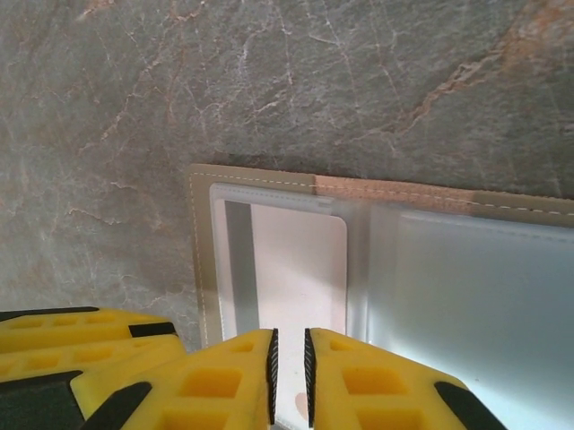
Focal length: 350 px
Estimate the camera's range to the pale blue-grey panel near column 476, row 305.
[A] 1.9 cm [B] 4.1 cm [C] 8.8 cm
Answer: C
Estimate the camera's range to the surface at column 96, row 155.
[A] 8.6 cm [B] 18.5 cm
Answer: B
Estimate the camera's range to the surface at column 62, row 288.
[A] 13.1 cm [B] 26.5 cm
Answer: B
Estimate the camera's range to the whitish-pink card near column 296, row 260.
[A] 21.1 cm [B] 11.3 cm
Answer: B
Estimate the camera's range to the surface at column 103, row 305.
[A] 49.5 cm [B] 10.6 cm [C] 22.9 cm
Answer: C
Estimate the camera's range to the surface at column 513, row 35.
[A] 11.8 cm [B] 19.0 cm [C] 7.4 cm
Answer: C
